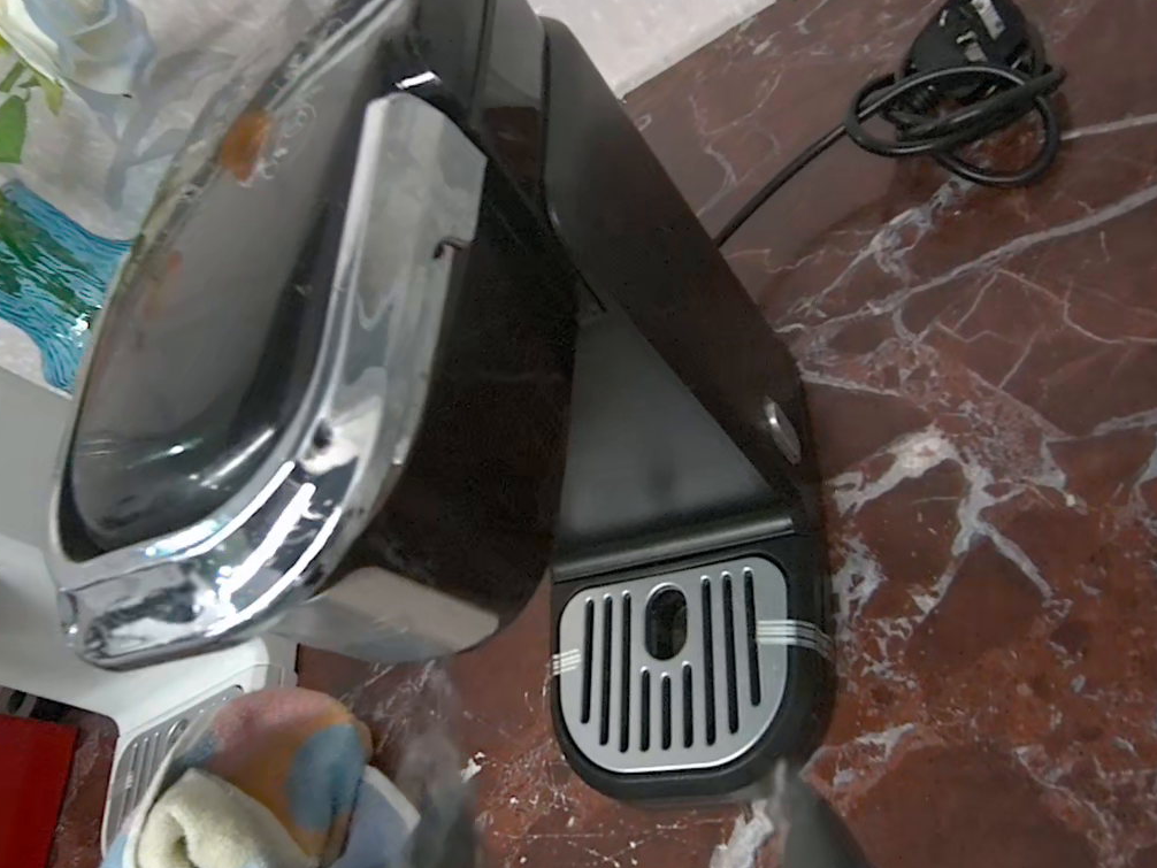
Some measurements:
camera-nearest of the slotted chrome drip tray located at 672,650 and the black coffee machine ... the black coffee machine
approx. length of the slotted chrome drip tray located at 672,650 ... 0.112 metres
